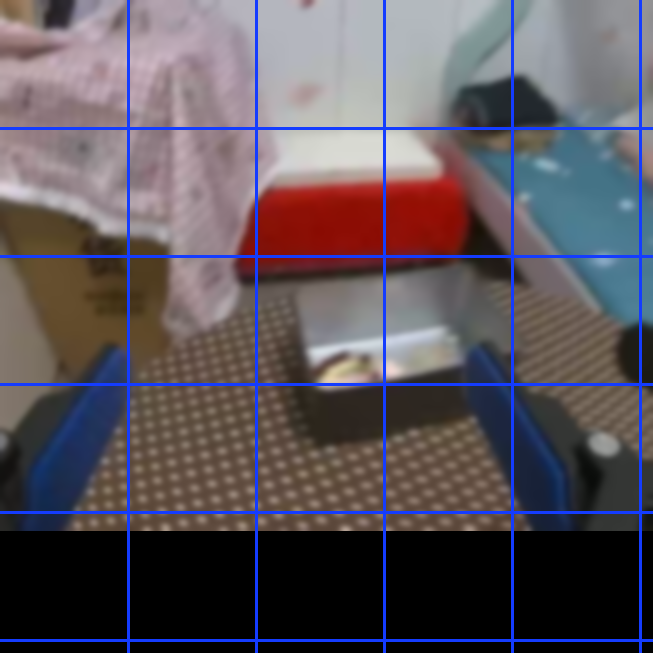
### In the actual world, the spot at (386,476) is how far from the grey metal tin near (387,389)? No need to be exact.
about 67 mm

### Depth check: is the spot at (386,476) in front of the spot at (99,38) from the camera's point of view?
yes

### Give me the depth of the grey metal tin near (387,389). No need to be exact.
about 276 mm

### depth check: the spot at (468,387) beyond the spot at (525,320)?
no

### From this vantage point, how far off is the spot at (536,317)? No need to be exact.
about 410 mm

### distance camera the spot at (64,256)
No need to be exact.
about 892 mm

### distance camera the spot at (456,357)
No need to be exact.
about 371 mm

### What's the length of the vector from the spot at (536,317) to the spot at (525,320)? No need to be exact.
about 14 mm

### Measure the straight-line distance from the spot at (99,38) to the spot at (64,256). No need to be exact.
about 578 mm

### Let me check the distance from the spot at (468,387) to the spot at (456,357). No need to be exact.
about 268 mm

